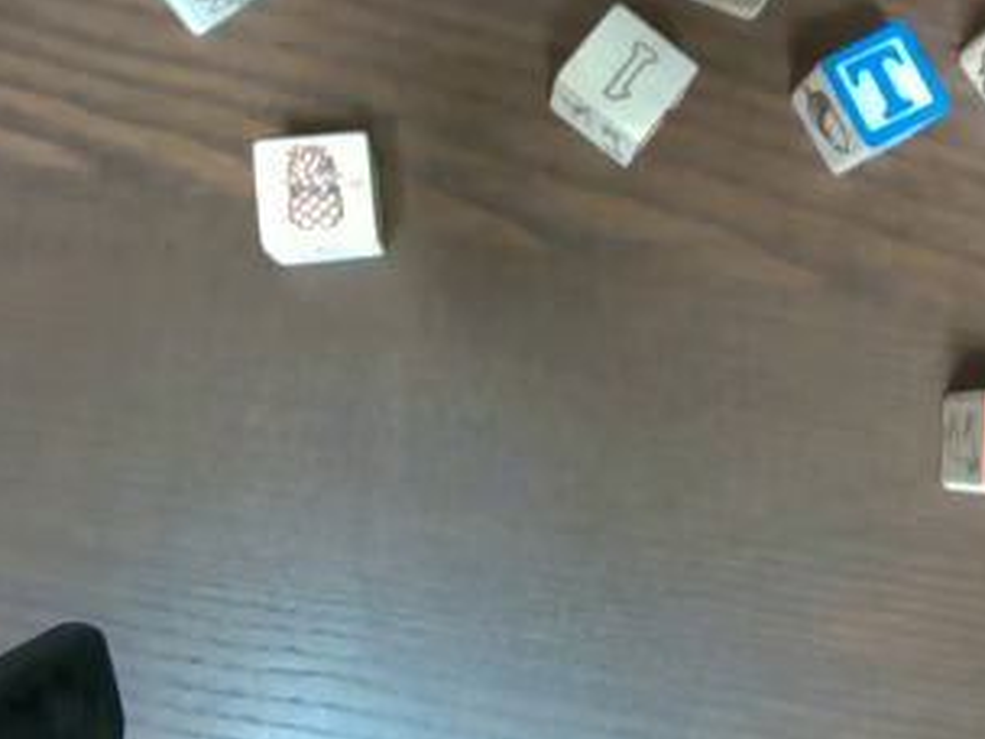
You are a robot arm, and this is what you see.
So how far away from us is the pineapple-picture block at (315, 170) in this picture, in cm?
28.3 cm
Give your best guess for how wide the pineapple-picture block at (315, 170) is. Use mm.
31 mm
